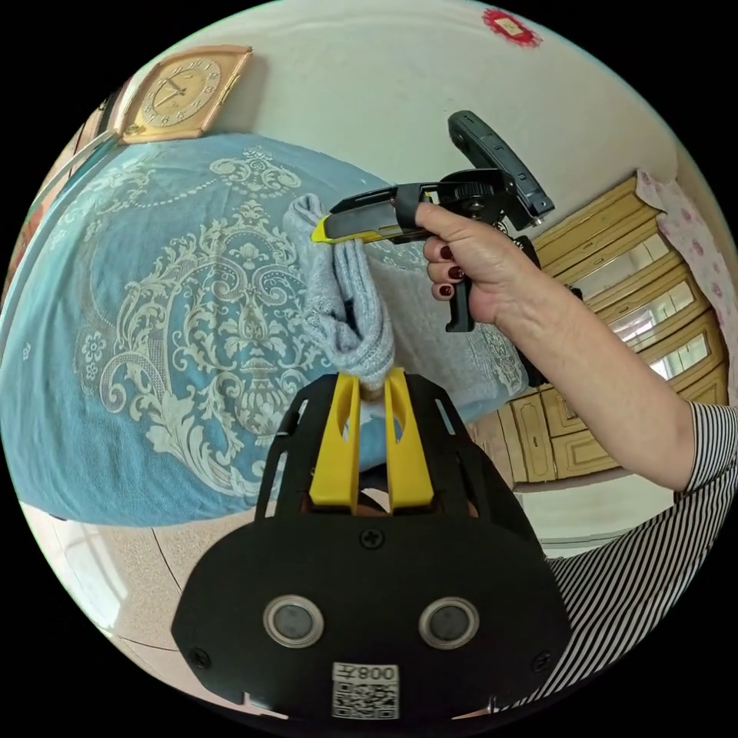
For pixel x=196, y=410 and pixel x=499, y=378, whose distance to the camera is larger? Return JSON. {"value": "pixel x=499, y=378"}
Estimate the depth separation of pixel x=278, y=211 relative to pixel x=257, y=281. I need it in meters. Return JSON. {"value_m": 0.06}
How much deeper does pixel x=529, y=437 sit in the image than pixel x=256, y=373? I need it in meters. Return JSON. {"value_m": 1.08}
